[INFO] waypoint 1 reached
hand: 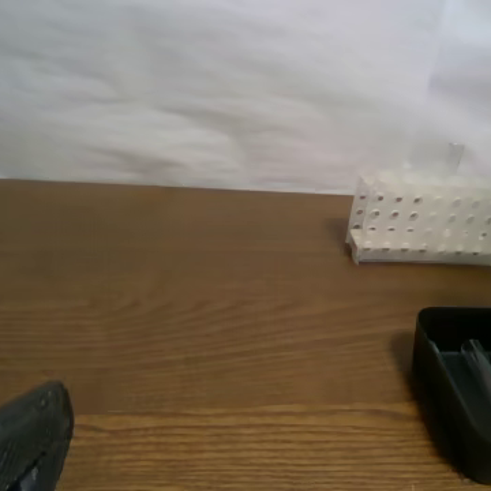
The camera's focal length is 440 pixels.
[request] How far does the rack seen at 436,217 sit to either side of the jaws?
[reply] 15.6cm right
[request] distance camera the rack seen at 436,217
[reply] about 48.4cm
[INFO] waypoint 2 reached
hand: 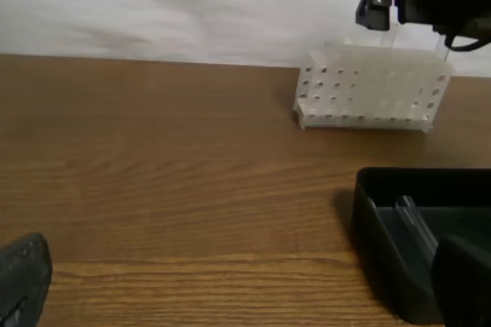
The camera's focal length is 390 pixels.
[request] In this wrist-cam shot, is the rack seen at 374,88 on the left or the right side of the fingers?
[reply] right
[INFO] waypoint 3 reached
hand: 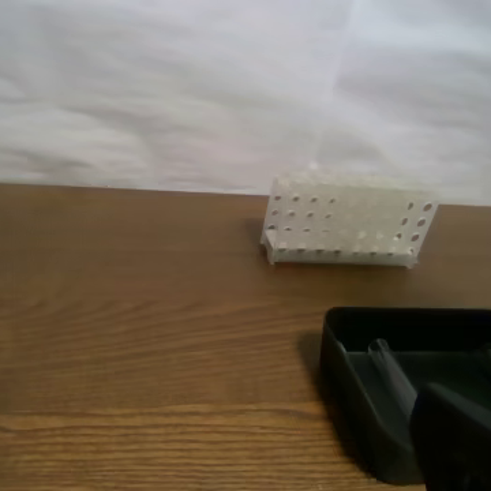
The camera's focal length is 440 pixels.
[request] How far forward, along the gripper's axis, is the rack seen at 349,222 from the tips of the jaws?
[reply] about 38.2cm
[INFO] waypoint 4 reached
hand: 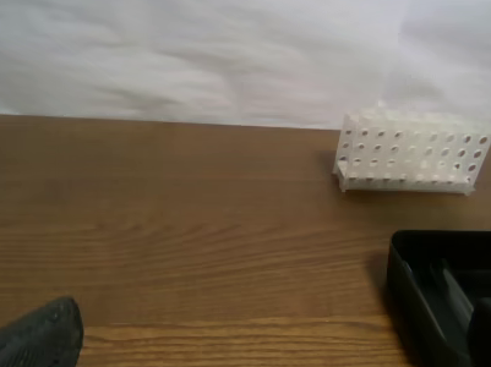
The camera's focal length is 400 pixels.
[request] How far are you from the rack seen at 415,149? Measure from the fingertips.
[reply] about 43.1cm
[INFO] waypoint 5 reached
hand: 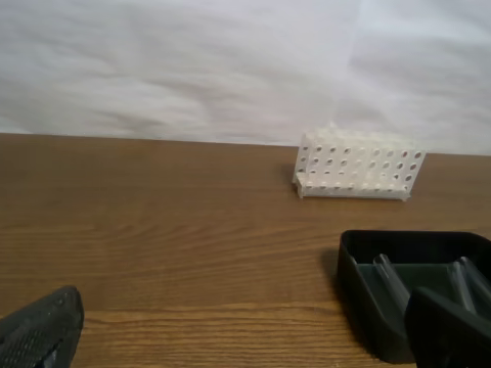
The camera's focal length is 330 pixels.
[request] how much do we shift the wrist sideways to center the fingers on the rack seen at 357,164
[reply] 15.8cm right
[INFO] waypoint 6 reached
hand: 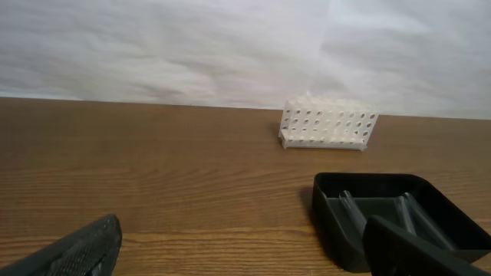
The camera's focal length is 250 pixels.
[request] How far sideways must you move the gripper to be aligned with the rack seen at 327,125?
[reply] 15.9cm right
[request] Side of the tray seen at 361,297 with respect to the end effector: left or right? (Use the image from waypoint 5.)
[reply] right
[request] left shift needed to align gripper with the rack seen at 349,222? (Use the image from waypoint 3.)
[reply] no
